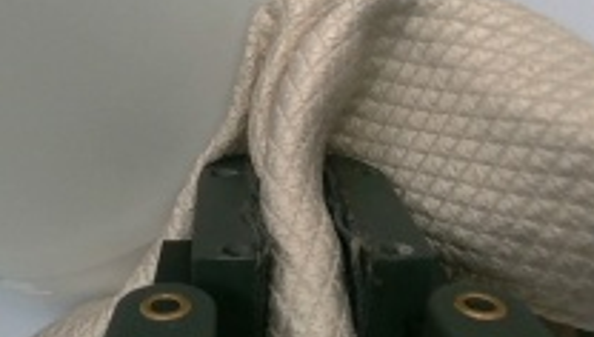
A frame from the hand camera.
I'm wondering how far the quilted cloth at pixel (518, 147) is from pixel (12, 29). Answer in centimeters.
7.7

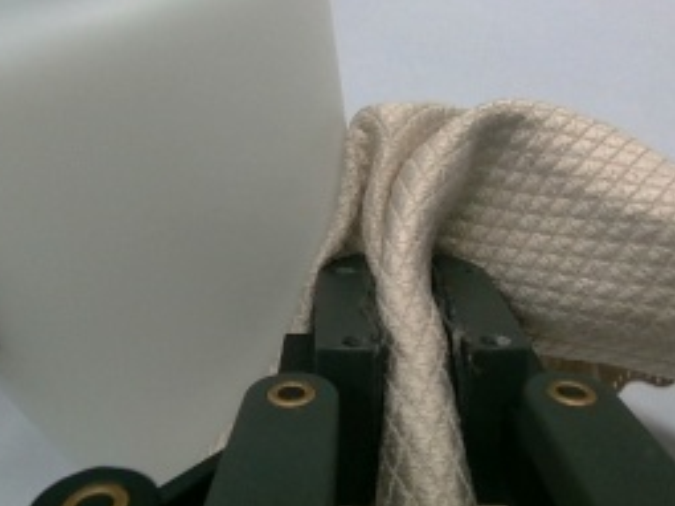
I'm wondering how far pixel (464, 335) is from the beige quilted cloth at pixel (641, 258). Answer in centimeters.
3.2

